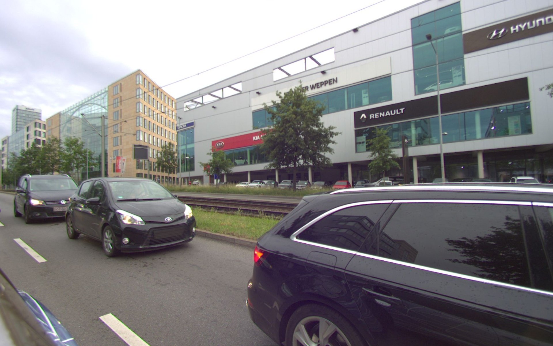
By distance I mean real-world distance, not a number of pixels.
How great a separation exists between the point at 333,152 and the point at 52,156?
261 ft

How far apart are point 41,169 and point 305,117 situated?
81.4 metres

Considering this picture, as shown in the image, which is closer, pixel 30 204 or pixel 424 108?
pixel 30 204

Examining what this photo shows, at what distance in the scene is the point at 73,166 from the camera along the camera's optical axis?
65501 millimetres

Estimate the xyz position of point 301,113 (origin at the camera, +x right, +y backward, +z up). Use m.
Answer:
(3.16, -31.58, 6.26)

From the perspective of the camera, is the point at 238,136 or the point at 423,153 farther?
the point at 238,136

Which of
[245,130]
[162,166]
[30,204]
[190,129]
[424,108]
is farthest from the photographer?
[190,129]

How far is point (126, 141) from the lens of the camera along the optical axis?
242 feet

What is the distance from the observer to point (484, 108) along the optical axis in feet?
92.5

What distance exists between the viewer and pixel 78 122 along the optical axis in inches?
1058

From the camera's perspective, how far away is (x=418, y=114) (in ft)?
104

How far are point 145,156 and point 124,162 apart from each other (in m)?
25.2

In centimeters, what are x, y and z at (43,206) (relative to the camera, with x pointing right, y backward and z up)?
(-741, -932, -109)

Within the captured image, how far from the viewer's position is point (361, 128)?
118 ft

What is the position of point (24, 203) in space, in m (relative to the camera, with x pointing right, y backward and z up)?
(-8.06, -9.36, -0.99)

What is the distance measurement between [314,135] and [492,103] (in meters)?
17.3

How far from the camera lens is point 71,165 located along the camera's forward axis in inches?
2600

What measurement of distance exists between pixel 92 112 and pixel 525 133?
38.3m

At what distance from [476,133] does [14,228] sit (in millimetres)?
34837

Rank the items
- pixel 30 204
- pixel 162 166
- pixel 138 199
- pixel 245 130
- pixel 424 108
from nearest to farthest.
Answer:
pixel 138 199
pixel 30 204
pixel 424 108
pixel 162 166
pixel 245 130

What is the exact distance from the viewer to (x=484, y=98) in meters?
28.2

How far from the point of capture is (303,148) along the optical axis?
91.4 ft

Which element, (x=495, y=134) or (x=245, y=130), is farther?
(x=245, y=130)
